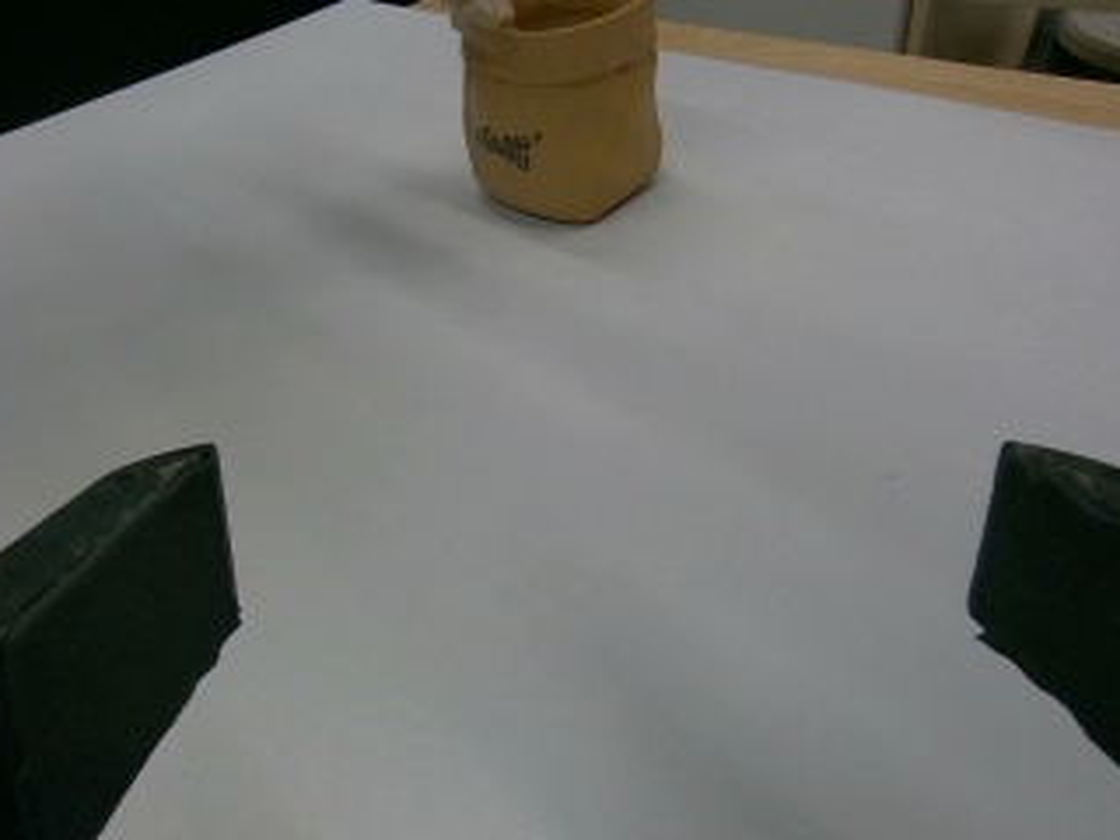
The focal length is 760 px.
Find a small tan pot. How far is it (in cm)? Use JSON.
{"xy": [565, 110], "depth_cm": 28.2}
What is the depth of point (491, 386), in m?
0.25
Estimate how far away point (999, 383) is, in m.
0.21
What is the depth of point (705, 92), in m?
0.40
